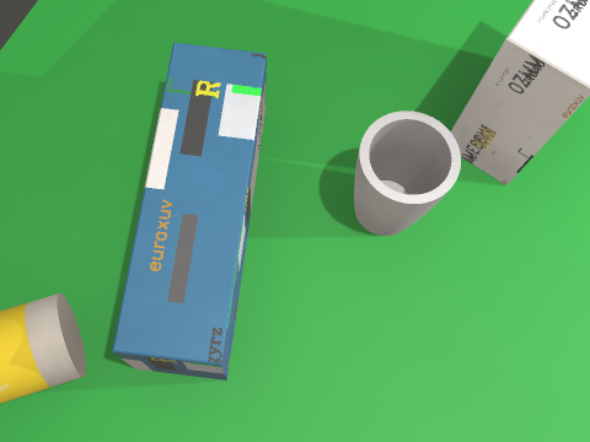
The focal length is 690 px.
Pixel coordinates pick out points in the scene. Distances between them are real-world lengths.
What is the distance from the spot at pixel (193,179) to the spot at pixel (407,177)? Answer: about 4.7in
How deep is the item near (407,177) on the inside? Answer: about 2.4in
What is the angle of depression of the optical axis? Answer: about 71 deg
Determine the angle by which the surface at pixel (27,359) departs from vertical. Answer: about 64 deg
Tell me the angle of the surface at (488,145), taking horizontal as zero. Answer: about 90 deg
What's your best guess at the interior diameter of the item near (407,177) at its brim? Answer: about 1.5in
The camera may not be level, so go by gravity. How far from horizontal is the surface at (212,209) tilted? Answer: about 0 deg
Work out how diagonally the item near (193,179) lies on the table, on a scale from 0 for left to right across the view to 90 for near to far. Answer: about 84 deg
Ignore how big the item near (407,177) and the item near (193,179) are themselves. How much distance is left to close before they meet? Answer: about 2.0in
